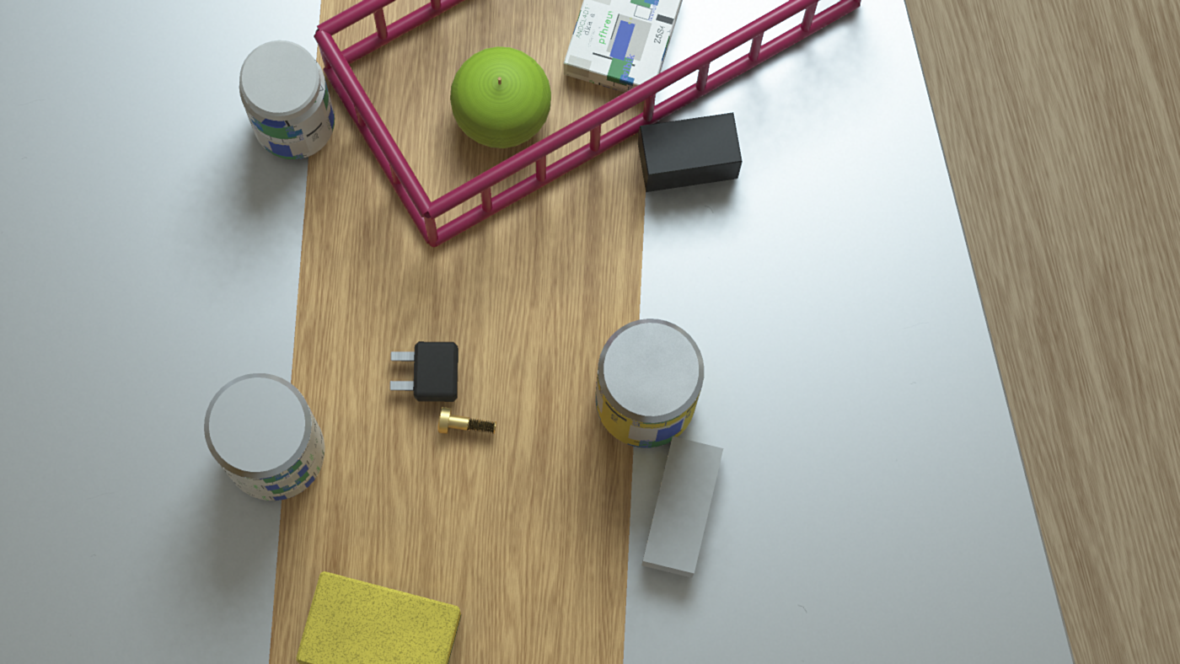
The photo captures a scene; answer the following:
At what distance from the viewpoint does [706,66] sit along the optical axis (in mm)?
1797

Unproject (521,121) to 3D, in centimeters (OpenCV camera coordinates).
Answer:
(-5.0, -15.3, 180.1)

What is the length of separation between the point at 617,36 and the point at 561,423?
0.962 ft

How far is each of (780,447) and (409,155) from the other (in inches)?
13.92

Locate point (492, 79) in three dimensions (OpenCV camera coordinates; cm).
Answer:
(-7.1, -18.4, 179.5)

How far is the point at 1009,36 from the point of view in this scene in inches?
113.13

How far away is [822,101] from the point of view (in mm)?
1867

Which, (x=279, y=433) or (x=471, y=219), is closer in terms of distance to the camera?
(x=279, y=433)

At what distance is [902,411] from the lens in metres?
1.817

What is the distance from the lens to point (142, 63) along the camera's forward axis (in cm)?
186.6

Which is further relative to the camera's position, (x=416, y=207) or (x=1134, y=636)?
(x=1134, y=636)

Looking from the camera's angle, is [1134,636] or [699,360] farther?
[1134,636]

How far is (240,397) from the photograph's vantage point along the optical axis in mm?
1700

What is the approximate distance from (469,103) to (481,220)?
0.299 feet

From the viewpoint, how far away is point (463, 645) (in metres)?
1.775

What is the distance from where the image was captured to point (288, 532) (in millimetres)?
1791

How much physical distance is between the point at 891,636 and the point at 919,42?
1.235 meters
